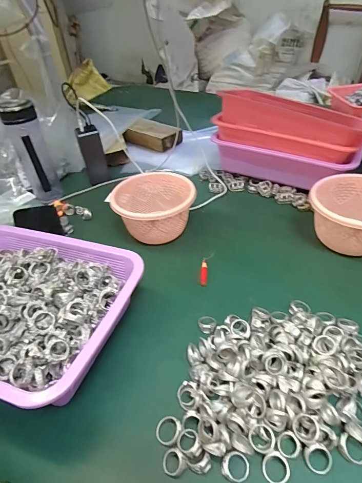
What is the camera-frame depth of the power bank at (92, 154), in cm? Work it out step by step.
Opposite edges: (85, 126), (101, 183)
True span parallel to the image plane ≈ 14.1 cm
Apparent span = sqrt((101 - 85)^2 + (183 - 126)^2) = 59 px
Focal length ≈ 310 px
Distance = focal length * true span / apparent span = 310 * 14.1 / 59 = 74.1 cm
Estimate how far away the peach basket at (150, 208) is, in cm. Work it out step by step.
Opposite edges: (104, 200), (194, 200)
True span parallel to the image plane ≈ 16.7 cm
Apparent span = 194 - 104 = 90 px
Distance = focal length * true span / apparent span = 310 * 16.7 / 90 = 57.5 cm
